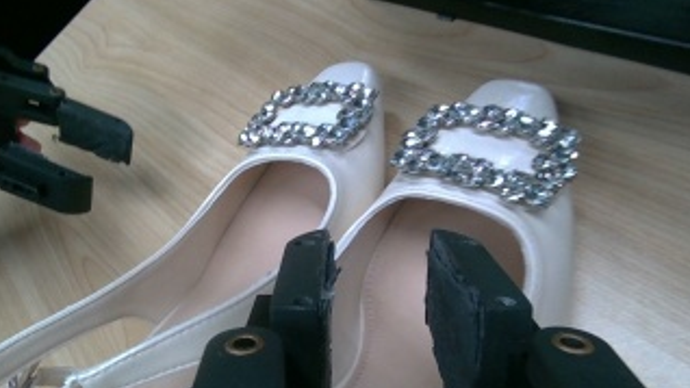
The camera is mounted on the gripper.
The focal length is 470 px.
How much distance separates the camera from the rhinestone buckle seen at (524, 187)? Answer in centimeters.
Close to 14.3cm.

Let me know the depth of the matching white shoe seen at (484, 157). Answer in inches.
6.0in, roughly.

